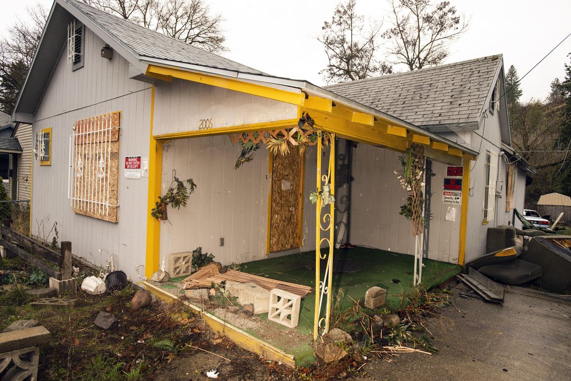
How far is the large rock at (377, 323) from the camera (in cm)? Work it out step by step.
Edges: (376, 314), (376, 332)
True size ≈ 20.8 cm
Size in the image = 332 − 314 = 18 px
Focal length ≈ 330 px
Distance from the camera = focal length × true size ÷ size in the image = 330 × 20.8 ÷ 18 = 381.3 cm
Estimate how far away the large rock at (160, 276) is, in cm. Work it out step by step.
Edges: (149, 278), (168, 280)
True size ≈ 28.1 cm
Size in the image = √((168 − 149)² + (280 − 278)²) = 19 px
Distance from the camera = focal length × true size ÷ size in the image = 330 × 28.1 ÷ 19 = 488.1 cm
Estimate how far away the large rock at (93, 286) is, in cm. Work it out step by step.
Edges: (80, 286), (106, 286)
True size ≈ 38.8 cm
Size in the image = 106 − 80 = 26 px
Distance from the camera = focal length × true size ÷ size in the image = 330 × 38.8 ÷ 26 = 492.5 cm
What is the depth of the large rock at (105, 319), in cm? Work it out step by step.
Edges: (98, 314), (114, 325)
True size ≈ 23.3 cm
Size in the image = √((114 − 98)² + (325 − 314)²) = 19 px
Distance from the camera = focal length × true size ÷ size in the image = 330 × 23.3 ÷ 19 = 404.7 cm
